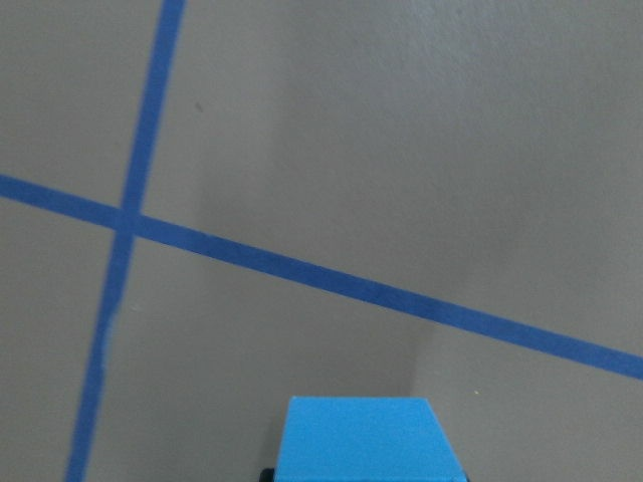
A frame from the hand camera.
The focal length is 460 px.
Estimate the distance between the camera and point (x=506, y=433). Report lengths in centimetres. Answer: ~20.9 cm
So how far away from us is point (x=141, y=444) in this picture (centimetres)? Answer: ~21.7 cm
What's the z-distance of point (x=502, y=461) from the camera (centimetres)? Answer: ~21.0 cm
Point (x=299, y=301) closer than 50 cm to the lens? Write 1 for yes and 0 for no. Answer: 1
From this vantage point, how far off is point (x=23, y=337) (centimetres)? Answer: ~21.5 cm
